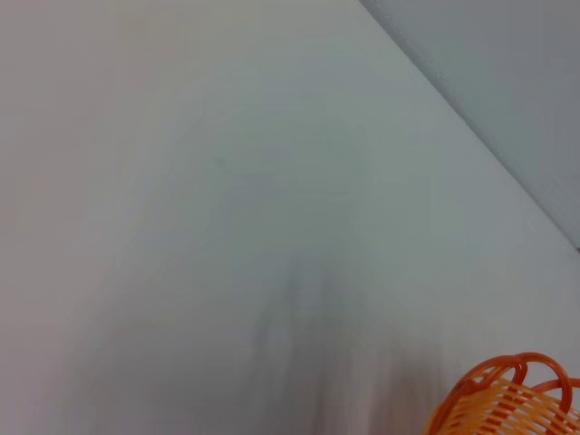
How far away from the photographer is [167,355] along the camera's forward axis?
177mm

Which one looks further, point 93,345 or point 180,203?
point 180,203

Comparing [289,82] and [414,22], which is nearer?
[289,82]

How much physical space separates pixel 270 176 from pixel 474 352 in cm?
17.4

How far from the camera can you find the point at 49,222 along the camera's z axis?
16.6 cm

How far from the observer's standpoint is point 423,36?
42.2 centimetres

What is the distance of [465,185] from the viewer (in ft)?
1.402

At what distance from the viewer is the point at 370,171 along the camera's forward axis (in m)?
0.326

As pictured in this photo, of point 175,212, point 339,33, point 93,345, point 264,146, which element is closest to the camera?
point 93,345

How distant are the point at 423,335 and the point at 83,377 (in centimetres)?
19.4

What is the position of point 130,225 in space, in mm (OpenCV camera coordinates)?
(-52, 2, 187)

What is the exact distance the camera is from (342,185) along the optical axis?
0.973 feet

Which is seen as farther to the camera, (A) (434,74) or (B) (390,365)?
(A) (434,74)

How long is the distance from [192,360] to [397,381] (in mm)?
120

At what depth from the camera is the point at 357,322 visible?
25.8cm

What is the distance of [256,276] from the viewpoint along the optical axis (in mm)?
221

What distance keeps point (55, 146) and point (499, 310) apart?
314 mm

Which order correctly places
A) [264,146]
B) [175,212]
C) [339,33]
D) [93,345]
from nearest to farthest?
1. [93,345]
2. [175,212]
3. [264,146]
4. [339,33]

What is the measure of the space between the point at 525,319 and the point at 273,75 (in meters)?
0.266

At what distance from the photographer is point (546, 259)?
502 mm

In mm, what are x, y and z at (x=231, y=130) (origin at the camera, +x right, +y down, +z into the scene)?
(-23, -40, 245)

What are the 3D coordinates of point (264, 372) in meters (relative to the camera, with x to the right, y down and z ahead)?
(-0.007, 0.057, 0.204)

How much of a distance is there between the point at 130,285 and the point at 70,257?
0.068 ft
